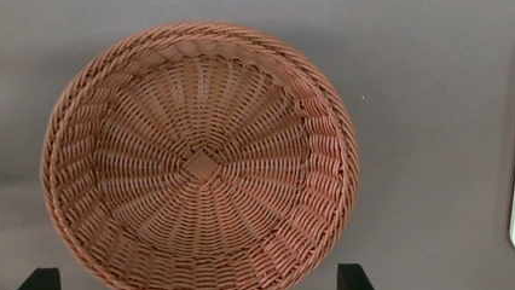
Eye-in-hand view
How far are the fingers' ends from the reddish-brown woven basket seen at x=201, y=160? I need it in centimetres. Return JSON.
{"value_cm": 31.3}
